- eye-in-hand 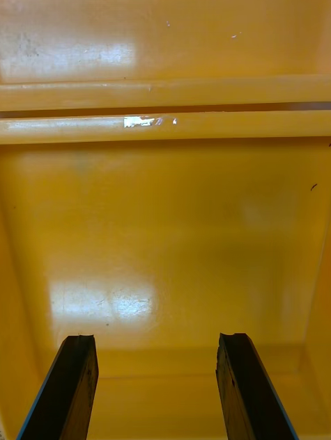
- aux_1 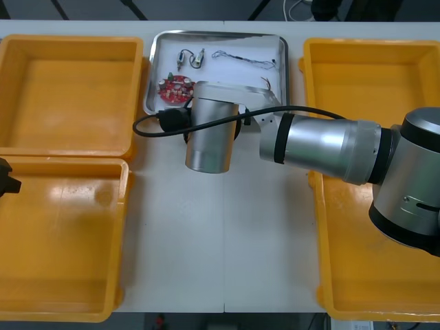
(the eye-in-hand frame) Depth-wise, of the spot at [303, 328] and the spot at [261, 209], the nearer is the spot at [261, 209].
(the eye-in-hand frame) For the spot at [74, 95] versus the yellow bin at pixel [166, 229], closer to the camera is the spot at [74, 95].
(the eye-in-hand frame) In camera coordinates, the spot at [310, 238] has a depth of 10.3 inches.
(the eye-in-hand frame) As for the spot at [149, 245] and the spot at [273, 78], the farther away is the spot at [149, 245].
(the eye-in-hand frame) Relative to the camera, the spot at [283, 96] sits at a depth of 6.2 inches.
